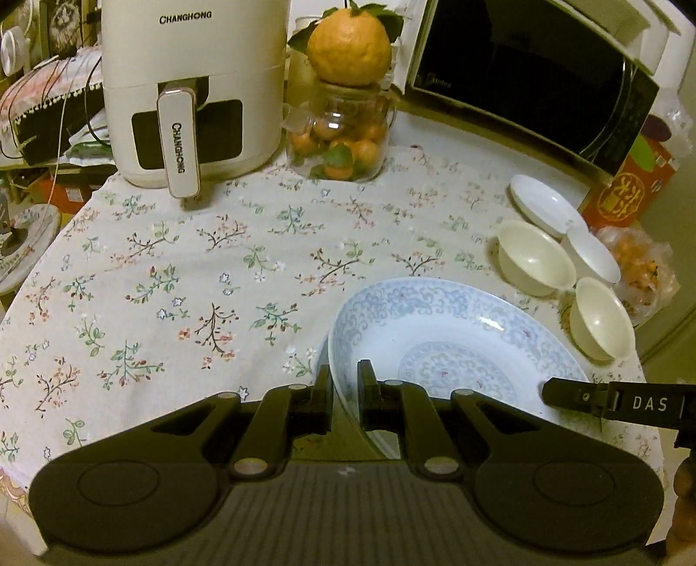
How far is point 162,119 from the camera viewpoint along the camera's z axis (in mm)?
229

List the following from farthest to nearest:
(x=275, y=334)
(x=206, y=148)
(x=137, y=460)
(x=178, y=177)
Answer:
(x=206, y=148) → (x=178, y=177) → (x=275, y=334) → (x=137, y=460)

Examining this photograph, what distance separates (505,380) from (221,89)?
0.375 metres

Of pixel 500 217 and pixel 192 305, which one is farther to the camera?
pixel 500 217

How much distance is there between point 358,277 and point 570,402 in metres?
0.212

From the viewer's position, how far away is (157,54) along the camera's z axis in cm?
21.4

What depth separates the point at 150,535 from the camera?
34 mm

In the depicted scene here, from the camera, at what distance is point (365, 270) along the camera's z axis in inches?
12.40

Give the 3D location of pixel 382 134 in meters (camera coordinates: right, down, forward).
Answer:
(0.052, -0.224, 0.409)

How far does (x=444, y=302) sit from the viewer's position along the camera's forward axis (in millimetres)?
223

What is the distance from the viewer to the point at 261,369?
9.12 inches

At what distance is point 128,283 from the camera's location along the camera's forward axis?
25.4 cm

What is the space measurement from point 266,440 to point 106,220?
37.0 centimetres

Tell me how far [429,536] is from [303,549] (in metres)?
0.020

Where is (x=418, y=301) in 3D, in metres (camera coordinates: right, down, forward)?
(0.051, 0.004, 0.219)

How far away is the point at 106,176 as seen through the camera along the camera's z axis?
0.597 metres

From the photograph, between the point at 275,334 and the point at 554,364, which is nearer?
the point at 554,364

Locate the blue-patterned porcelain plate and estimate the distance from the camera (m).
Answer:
(457,335), 0.213 m
